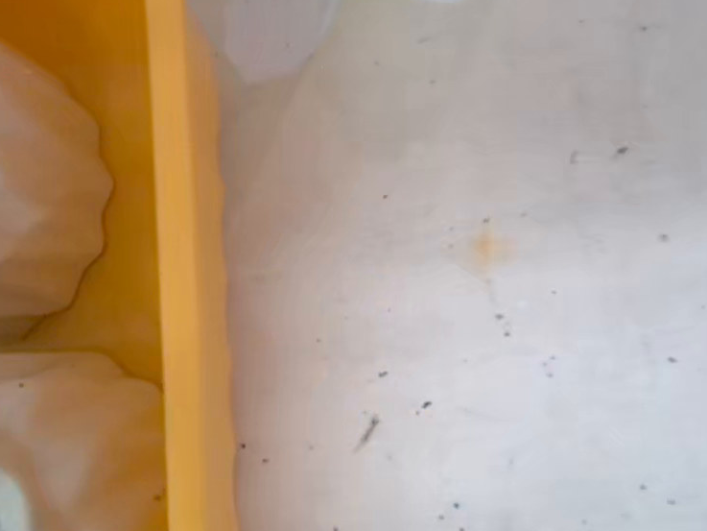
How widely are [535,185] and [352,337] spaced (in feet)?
0.221

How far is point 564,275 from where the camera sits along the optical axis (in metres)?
0.190

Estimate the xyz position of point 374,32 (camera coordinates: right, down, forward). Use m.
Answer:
(0.005, -0.069, 0.204)

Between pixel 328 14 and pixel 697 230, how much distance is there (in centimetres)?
12.2

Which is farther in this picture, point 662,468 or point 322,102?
point 322,102

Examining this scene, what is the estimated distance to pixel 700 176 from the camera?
187 mm

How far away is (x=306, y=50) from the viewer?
0.206m

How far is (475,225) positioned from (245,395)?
85mm

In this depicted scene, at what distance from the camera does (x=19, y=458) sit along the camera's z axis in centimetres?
13.1

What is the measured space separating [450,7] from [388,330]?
9.5 cm

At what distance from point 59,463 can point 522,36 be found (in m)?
0.167

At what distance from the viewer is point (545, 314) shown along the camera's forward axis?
189 millimetres

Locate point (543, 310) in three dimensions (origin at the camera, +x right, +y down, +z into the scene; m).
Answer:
(0.052, 0.012, 0.189)

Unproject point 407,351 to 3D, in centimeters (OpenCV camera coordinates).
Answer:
(1.4, 2.4, 19.4)

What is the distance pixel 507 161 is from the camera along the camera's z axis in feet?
0.637

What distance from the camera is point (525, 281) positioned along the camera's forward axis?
0.626 ft

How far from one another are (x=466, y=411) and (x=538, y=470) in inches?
0.93

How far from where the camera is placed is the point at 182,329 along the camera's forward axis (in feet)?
0.404

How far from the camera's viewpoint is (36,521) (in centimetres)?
12.5
